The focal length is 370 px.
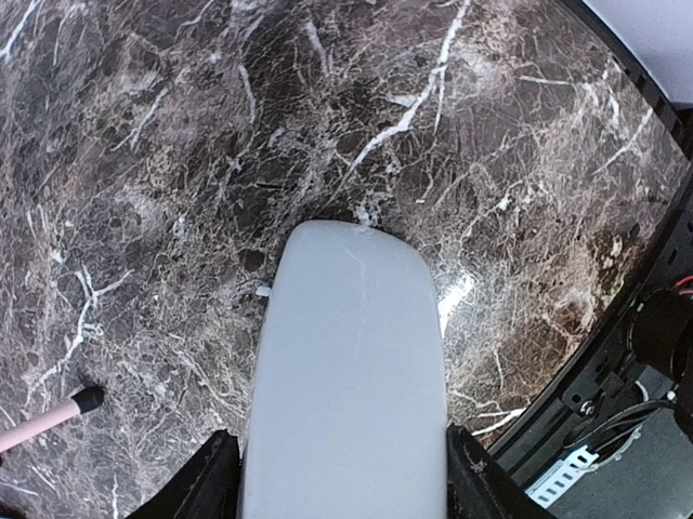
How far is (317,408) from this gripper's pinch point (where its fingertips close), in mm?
13

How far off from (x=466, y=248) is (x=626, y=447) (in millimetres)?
289

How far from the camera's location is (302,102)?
0.22 metres

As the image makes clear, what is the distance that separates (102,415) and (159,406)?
7.0cm

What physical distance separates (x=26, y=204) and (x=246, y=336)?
22.2 cm

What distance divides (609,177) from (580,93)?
66 mm

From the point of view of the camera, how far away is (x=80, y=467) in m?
0.28

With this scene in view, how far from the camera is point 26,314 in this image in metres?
0.25

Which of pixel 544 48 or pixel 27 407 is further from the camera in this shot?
pixel 27 407

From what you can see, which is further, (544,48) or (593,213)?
(593,213)

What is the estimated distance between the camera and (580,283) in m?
0.24

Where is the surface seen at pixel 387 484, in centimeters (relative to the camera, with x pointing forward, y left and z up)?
(8.4, -1.3, -5.8)

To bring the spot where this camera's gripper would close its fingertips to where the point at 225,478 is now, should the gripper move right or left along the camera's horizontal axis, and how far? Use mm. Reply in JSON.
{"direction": "left", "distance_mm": 30}

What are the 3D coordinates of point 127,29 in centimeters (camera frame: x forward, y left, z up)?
(20.9, 15.6, 17.2)

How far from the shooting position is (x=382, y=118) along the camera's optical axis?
0.22m

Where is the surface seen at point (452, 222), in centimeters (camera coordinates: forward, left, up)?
(23.2, -7.5, 2.5)

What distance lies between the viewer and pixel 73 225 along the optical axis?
9.32 inches

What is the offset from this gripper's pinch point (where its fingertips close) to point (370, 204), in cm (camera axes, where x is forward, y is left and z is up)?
(13.8, -2.1, 8.7)

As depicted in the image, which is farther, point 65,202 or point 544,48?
point 65,202

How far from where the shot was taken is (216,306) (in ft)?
0.81

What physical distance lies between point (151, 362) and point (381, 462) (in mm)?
229

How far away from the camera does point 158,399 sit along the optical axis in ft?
0.86

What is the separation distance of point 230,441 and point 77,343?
25.1cm

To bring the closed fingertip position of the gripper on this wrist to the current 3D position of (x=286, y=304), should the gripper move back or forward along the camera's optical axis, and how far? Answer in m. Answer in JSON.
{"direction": "forward", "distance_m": 0.042}

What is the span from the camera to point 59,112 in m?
0.22
